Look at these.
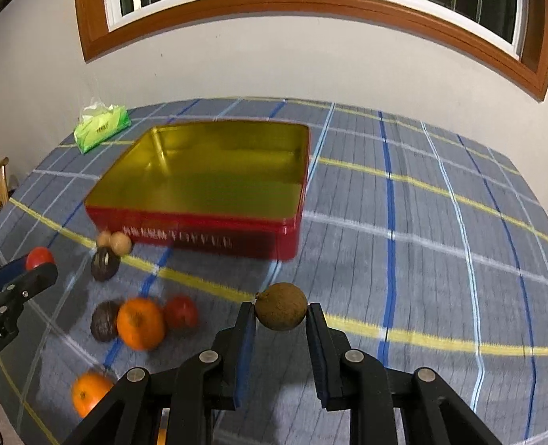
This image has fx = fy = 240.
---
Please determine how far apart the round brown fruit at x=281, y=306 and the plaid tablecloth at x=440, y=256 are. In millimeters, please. 202 mm
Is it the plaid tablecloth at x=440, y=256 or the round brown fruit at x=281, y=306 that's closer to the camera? the round brown fruit
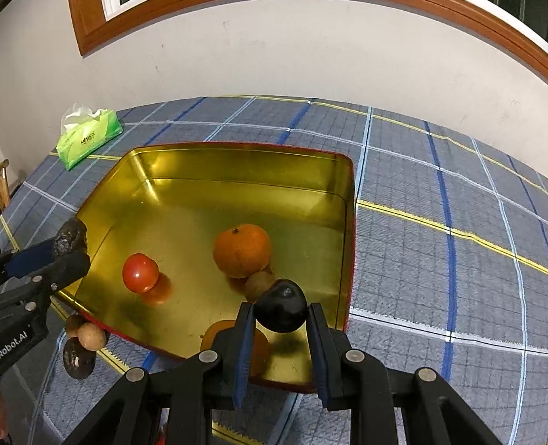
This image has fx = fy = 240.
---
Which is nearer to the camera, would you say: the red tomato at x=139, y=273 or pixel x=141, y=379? pixel x=141, y=379
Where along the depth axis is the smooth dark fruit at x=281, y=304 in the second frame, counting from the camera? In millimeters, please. 109 mm
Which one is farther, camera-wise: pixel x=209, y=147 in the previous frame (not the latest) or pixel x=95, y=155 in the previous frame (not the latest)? pixel x=95, y=155 in the previous frame (not the latest)
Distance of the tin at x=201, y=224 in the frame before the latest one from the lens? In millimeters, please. 193 mm
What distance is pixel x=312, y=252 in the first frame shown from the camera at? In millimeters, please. 221 mm
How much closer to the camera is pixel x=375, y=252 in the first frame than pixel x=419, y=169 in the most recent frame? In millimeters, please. 42 mm
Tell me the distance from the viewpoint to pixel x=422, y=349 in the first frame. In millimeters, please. 151 mm
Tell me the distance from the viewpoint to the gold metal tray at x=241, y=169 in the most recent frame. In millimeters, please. 235 mm
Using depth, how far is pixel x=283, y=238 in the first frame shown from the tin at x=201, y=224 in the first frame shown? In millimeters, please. 67 mm
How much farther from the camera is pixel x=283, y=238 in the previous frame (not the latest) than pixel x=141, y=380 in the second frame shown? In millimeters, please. 133 mm
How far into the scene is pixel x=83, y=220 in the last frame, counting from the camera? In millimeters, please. 182 mm
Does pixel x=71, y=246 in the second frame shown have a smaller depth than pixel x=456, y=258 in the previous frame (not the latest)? yep
